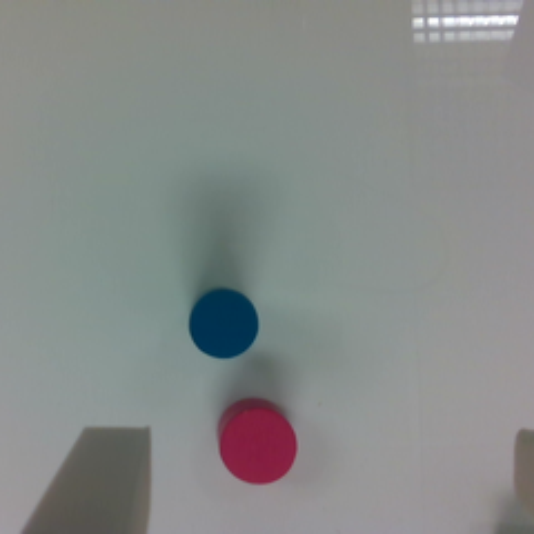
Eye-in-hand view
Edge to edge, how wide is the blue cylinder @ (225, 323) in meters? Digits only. 0.028
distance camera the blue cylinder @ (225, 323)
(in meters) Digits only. 0.281
